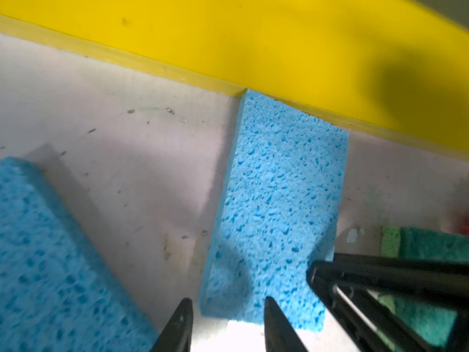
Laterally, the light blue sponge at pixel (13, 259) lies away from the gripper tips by 87 mm to the left.
